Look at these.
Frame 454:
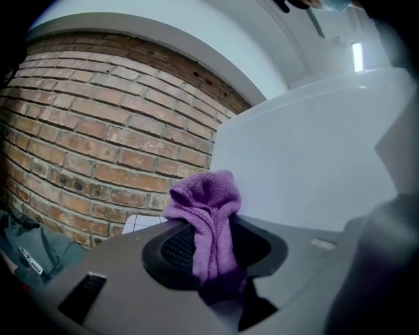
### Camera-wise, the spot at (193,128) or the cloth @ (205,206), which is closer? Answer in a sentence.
The cloth @ (205,206) is nearer.

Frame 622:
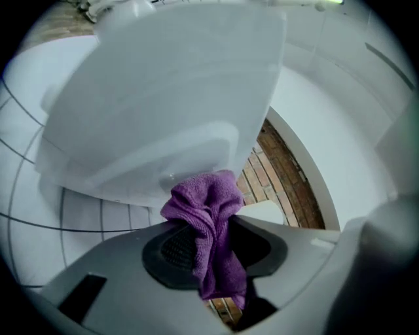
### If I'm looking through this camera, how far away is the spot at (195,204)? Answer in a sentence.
The depth is 0.079 metres.

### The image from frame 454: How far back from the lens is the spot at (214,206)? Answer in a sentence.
It's 0.089 metres away.

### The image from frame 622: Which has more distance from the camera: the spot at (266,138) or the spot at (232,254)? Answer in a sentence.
The spot at (266,138) is deeper.

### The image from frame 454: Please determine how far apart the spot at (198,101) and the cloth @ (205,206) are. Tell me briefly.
Roughly 0.449 metres in a straight line.

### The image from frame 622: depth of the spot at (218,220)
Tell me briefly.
Around 0.083 metres.

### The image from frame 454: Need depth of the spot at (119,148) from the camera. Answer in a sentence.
Its depth is about 0.228 metres.

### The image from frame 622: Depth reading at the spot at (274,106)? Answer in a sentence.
The camera is 0.502 metres from the spot at (274,106).

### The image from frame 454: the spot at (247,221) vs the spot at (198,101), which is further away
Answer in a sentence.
That would be the spot at (198,101).

